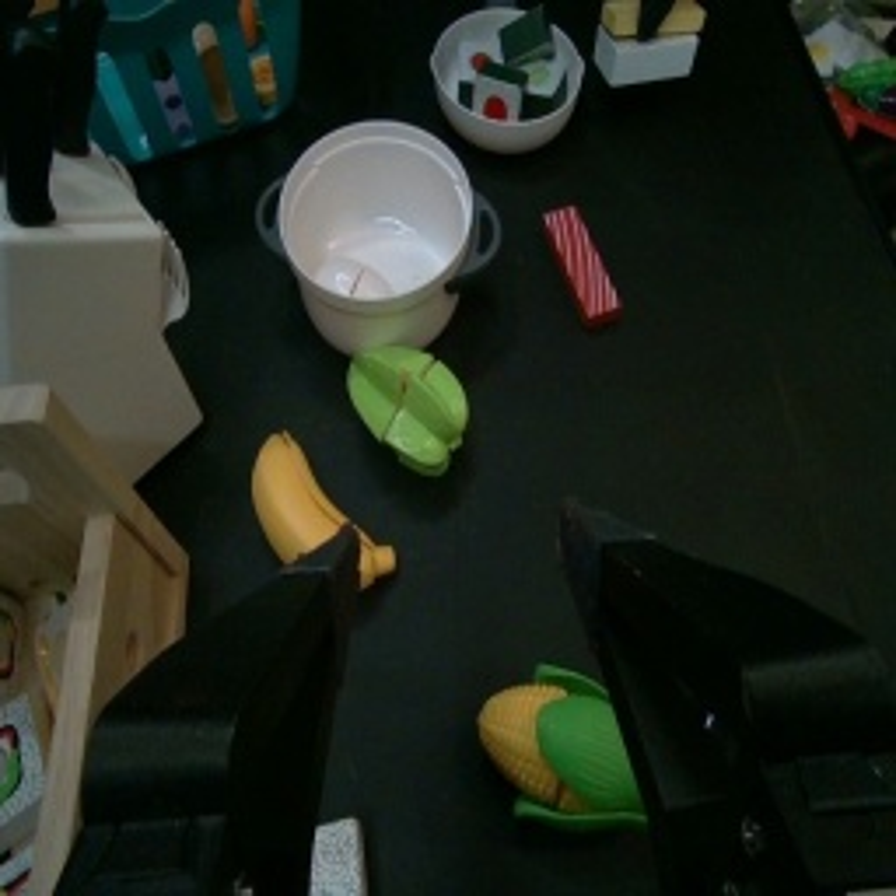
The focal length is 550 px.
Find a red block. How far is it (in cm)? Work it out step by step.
Pixel: (579, 264)
Edges: (565, 273), (600, 257)
Span in pixels = sqrt((600 - 565)**2 + (273 - 257)**2) = 38 px
True span ~ 2.8 cm
Depth = focal length * true span / span in pixels = 550 * 2.8 / 38 = 40.5 cm
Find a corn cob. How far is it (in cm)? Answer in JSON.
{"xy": [572, 747], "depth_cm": 23.8}
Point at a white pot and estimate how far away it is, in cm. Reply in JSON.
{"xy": [376, 222], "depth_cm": 40.0}
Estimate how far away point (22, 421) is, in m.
0.20
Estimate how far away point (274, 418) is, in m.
0.35
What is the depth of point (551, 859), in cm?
26.4
